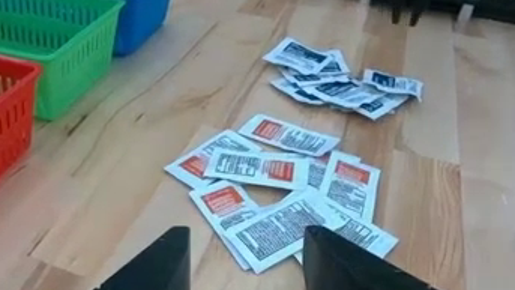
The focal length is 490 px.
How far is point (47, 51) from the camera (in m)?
0.42
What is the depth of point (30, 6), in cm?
40.4
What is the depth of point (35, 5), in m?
0.40
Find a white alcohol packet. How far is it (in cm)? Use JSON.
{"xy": [271, 131], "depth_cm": 34.4}
